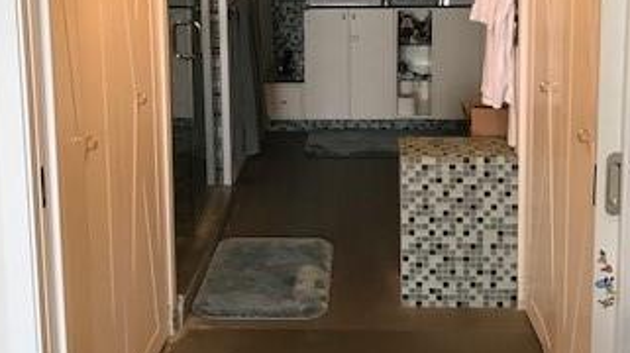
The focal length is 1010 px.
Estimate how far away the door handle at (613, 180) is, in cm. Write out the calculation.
Endpoints: (614, 152), (613, 216)
Physical size ≈ 15.0 cm
Size in the image = √((614 - 613)² + (216 - 152)²) = 64 px
Depth = focal length × physical size / size in the image = 1010 × 15.0 / 64 = 236.7 cm
